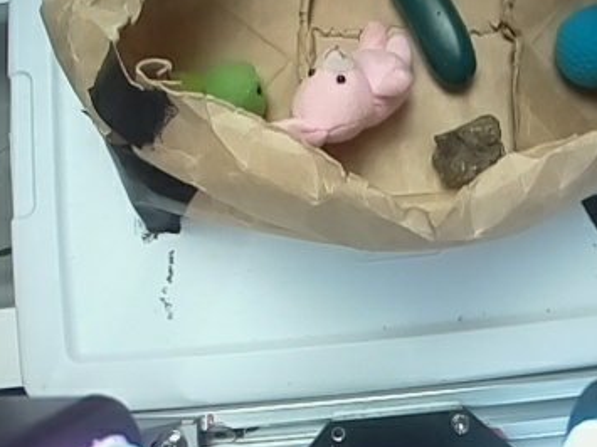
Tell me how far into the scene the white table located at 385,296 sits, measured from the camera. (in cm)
28.8
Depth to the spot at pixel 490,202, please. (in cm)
17.7
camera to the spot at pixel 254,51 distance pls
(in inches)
12.2
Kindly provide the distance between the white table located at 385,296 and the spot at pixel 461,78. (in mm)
120
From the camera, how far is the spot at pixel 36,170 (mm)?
320
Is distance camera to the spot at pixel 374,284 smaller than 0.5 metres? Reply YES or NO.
YES
